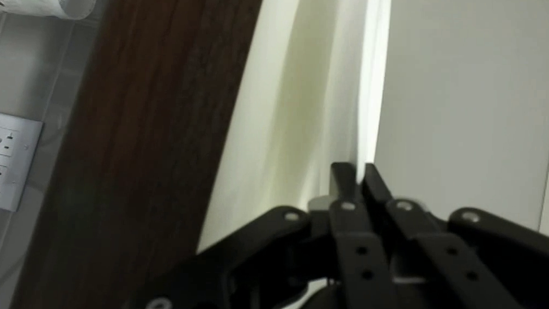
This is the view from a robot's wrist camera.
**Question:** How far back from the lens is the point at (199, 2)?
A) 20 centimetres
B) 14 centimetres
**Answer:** B

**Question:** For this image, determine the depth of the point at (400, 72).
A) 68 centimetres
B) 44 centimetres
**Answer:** B

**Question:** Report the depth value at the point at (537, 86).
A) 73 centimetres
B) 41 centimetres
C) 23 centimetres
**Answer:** B

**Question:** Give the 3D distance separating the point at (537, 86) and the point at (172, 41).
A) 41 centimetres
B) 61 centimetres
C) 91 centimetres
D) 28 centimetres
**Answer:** A

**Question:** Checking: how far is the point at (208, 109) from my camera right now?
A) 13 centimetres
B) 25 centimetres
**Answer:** A

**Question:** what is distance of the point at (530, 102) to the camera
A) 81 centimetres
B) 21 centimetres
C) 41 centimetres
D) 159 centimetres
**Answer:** C

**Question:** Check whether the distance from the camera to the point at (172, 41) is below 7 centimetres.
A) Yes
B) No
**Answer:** B

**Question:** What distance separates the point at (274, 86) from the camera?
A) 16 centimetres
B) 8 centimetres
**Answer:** A

